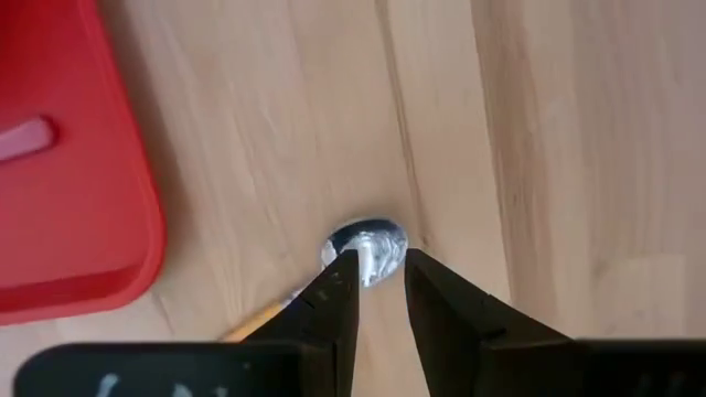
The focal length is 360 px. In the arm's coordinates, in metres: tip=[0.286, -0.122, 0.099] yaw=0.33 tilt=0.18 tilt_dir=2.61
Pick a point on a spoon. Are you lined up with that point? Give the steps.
Spoon: at (370, 245)
Spot straight below the gripper: (395, 194)
Gap right in the picture ≈ -0.014 m
Gap up in the picture ≈ -0.030 m
Picture right, in the arm's axes = (cos(yaw), sin(yaw)) = (cos(0.33), sin(0.33)) = (0.946, 0.324)
Picture up, in the arm's axes = (-sin(yaw), cos(yaw)) = (-0.324, 0.946)
Move = gap right × picture right + gap up × picture up = -0.014 × (0.946, 0.324) + (-0.030) × (-0.324, 0.946) = (-0.004, -0.033) m
New position = tip + move = (0.286, -0.122) + (-0.004, -0.033) = (0.282, -0.155) m
Length of the move = √((-0.004)² + (-0.033)²) = 0.033 m
Lined up (within 0.02 m)? 0.033 ≥ 0.02, so no
